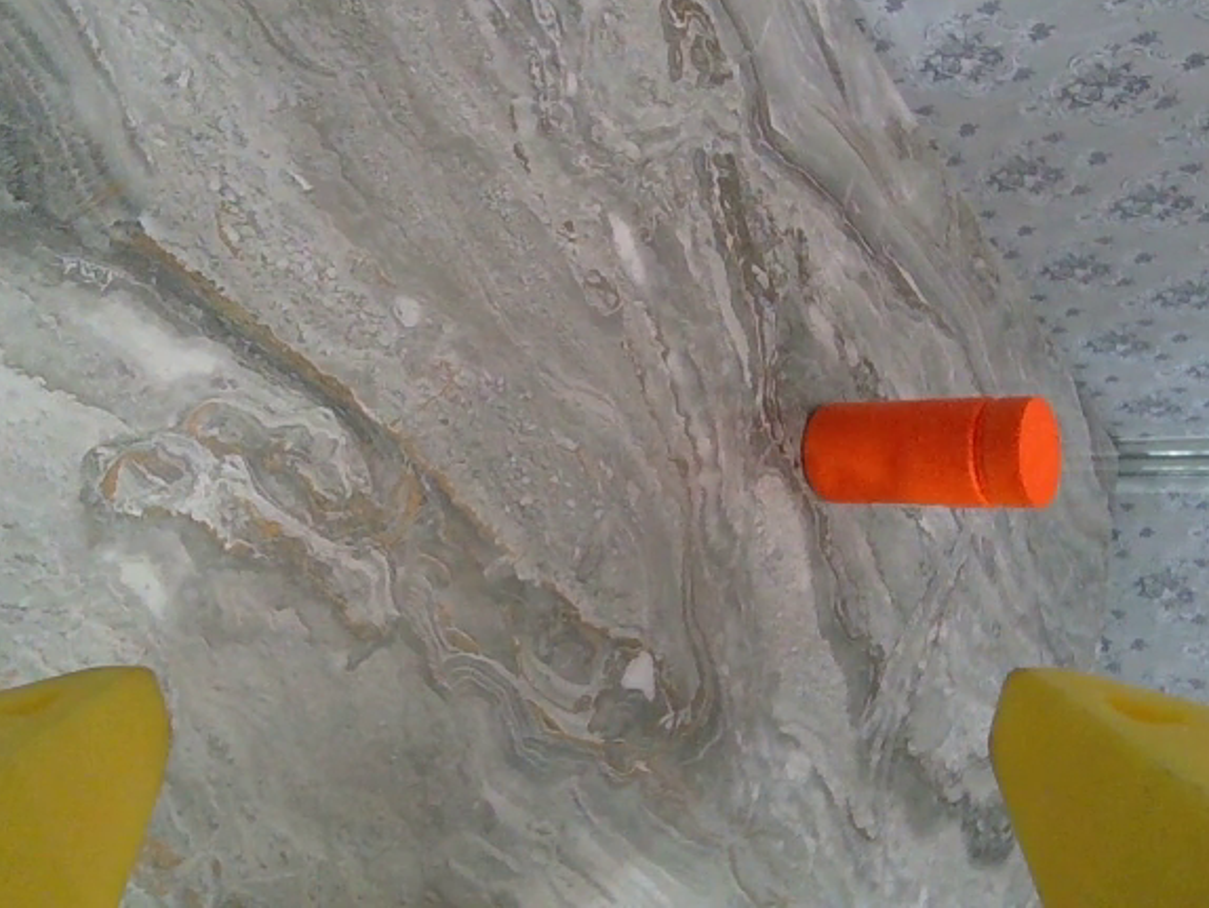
Q: Do you know how wide the orange cylindrical plastic bottle @ <957, 454> is (mm)?
A: 50
